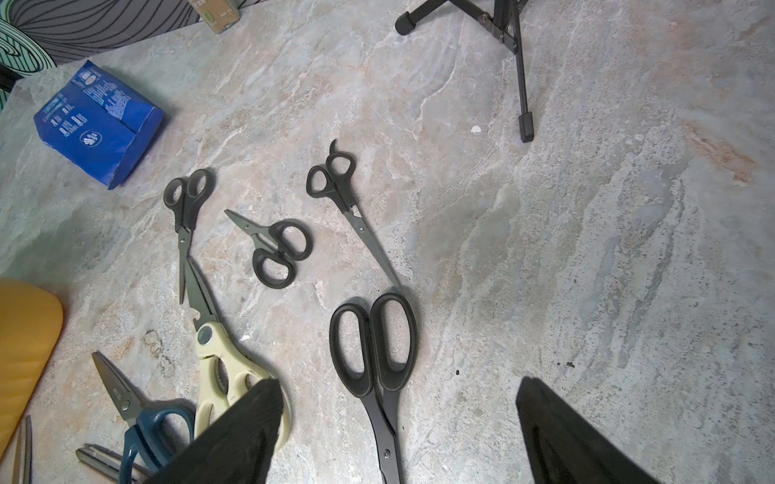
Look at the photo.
to reach the large black scissors near column 187, row 205 do the jaws go right? (yes/no)
Answer:
No.
How far in the gripper's pointing direction does the large black scissors near column 187, row 205 lie beyond the fingertips? Round it.
Answer:
21 cm.
